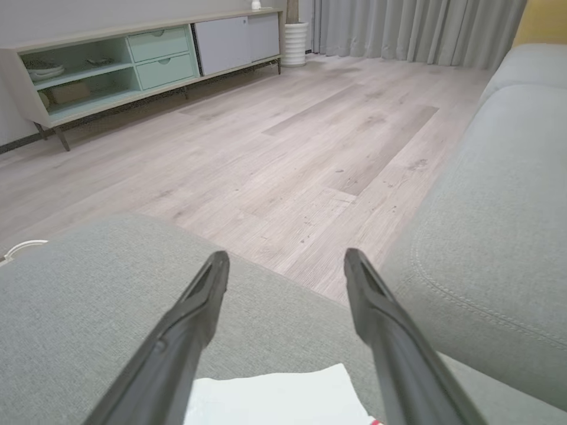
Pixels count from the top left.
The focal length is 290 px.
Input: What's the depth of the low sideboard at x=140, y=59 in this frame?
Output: 172.0 cm
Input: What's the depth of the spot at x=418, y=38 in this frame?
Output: 286.2 cm
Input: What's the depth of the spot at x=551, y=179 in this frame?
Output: 48.7 cm
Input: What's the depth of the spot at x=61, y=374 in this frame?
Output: 23.8 cm
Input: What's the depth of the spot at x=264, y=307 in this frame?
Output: 29.2 cm
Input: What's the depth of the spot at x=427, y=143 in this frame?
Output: 146.4 cm
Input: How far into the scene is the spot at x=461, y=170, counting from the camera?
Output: 57.5 cm
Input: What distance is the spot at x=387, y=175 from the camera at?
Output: 123.5 cm
